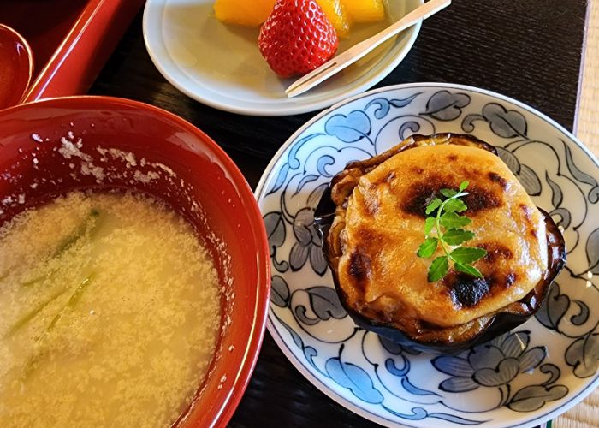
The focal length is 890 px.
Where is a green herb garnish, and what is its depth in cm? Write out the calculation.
Pixel: (449, 235)
Edges: (446, 274), (447, 188)
Size in pixels = √((447 - 446)² + (274 - 188)²) = 86 px
Actual size ≈ 2.9 cm
Distance = focal length × actual size / size in pixels = 890 × 2.9 / 86 = 30.0 cm
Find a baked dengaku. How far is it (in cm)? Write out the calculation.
Pixel: (396, 234)
Edges: (317, 207), (552, 279)
Size in pixels = √((552 - 317)² + (279 - 207)²) = 246 px
Actual size ≈ 8.6 cm
Distance = focal length × actual size / size in pixels = 890 × 8.6 / 246 = 31.1 cm
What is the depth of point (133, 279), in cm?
31.6
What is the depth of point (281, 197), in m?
0.356
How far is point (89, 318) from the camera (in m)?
0.310
